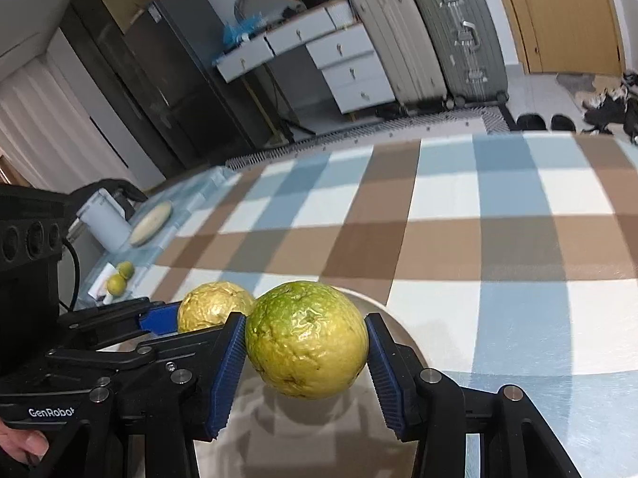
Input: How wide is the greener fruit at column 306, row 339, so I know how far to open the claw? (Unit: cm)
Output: 4.6 cm
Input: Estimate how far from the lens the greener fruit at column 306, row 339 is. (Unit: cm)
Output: 9.4 cm
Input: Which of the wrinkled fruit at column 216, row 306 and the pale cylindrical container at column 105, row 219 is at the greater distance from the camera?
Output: the pale cylindrical container
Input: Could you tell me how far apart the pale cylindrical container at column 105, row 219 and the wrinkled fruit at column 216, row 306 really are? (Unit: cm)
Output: 104.5 cm
